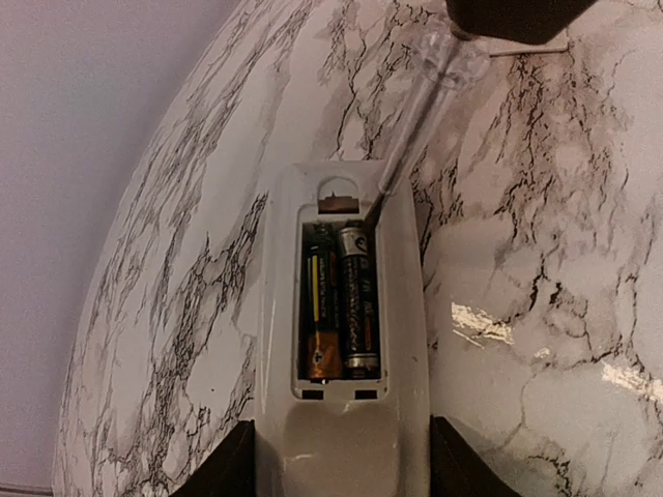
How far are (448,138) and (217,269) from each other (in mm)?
142

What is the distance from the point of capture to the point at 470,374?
0.096 metres

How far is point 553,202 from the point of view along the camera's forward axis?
96mm

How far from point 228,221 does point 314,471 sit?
0.525 ft

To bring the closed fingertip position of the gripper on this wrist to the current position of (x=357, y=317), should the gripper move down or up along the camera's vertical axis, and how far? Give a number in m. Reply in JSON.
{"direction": "up", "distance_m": 0.037}

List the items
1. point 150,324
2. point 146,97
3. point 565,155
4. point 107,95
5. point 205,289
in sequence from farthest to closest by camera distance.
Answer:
1. point 146,97
2. point 107,95
3. point 150,324
4. point 205,289
5. point 565,155

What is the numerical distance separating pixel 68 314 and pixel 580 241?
559mm

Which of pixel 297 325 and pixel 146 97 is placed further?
pixel 146 97

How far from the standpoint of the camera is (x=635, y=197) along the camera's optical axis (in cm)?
7.9

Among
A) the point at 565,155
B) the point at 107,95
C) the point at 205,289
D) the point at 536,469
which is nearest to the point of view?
the point at 536,469

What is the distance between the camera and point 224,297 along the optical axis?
182 mm

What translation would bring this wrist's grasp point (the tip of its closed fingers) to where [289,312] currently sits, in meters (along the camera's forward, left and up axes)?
(0.001, 0.014, 0.038)

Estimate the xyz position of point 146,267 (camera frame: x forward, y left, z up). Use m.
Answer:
(0.265, 0.161, -0.010)

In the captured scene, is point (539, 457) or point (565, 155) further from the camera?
point (565, 155)

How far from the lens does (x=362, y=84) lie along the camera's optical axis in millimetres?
171

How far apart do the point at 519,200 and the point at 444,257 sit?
0.104 ft

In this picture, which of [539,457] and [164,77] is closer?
[539,457]

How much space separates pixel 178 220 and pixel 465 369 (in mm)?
232

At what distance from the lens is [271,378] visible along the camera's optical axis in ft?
0.286

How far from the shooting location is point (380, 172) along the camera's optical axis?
10.9 cm

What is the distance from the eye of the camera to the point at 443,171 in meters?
0.124

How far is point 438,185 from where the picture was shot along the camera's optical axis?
0.407ft

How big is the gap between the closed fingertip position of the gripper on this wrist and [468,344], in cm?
4.7

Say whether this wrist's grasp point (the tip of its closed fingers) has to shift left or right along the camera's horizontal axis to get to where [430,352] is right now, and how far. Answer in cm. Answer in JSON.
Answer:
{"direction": "right", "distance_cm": 2.8}

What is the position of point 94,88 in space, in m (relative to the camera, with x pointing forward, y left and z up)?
(0.352, 0.324, 0.223)

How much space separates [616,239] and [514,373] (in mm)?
50

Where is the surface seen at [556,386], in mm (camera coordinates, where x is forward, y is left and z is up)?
(79, -61, -36)
